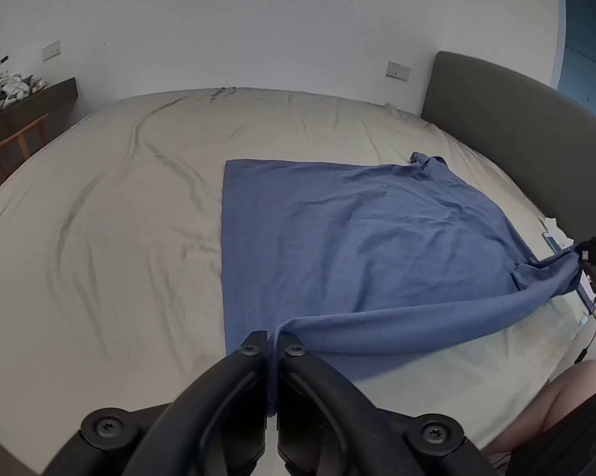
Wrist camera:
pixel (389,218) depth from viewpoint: 39 cm
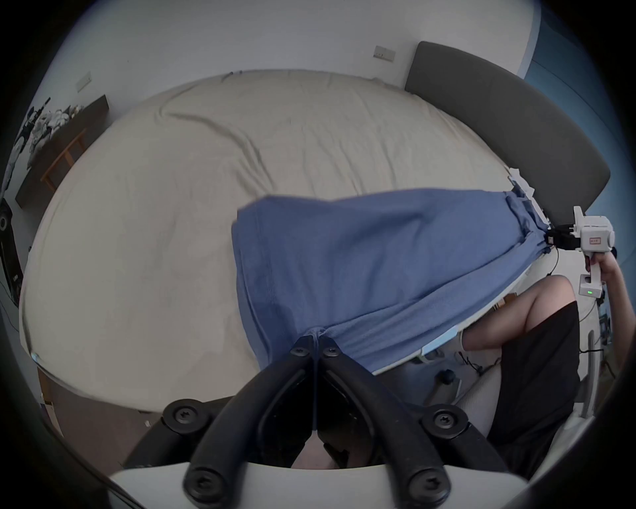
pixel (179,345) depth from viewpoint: 12 cm
